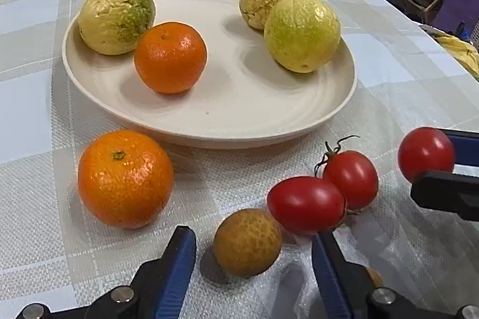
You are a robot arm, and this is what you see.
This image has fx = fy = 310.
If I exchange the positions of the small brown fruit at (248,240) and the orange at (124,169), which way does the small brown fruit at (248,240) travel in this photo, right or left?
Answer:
left
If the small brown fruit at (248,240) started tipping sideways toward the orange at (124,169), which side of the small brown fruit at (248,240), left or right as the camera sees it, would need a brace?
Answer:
left
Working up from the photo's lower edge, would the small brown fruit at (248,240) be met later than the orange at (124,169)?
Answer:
no
